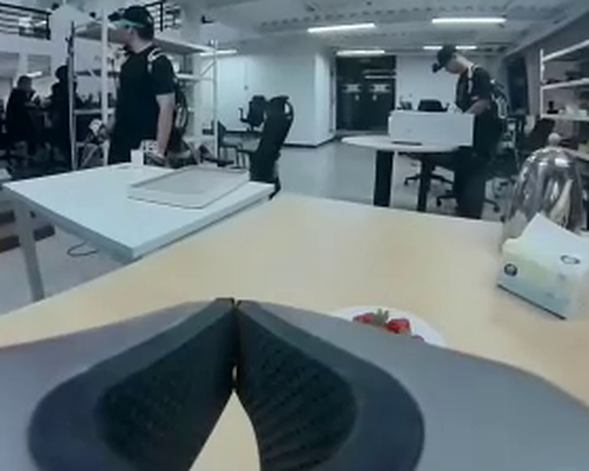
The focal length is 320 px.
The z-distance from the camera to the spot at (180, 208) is 0.80 meters.
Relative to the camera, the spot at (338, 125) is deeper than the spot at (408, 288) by 4.57 meters.
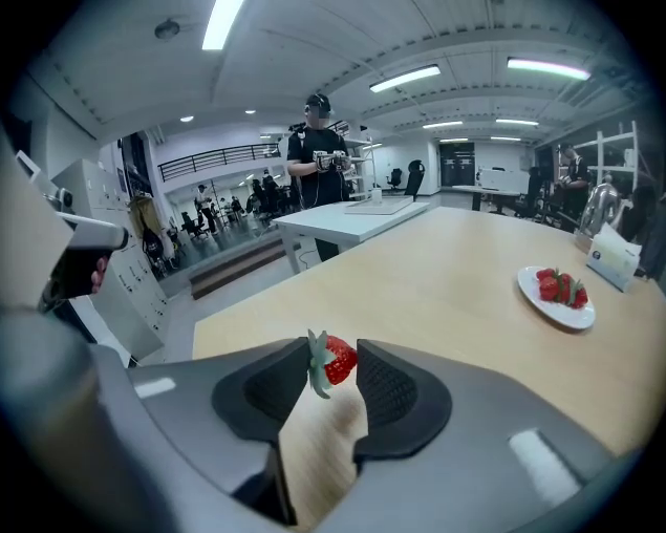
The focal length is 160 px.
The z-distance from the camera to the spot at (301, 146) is 1.03 meters.
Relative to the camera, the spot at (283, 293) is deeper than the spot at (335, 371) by 0.18 meters.
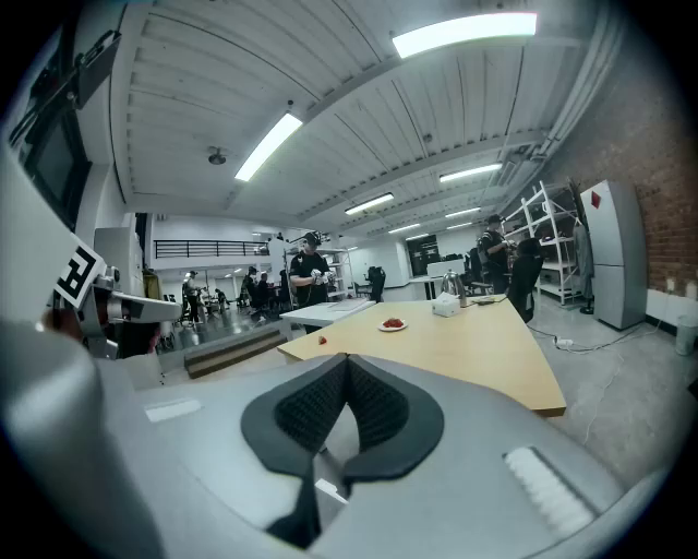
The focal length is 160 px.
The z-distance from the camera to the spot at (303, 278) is 1.85 meters.
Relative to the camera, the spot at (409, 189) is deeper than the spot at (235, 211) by 0.65 meters.
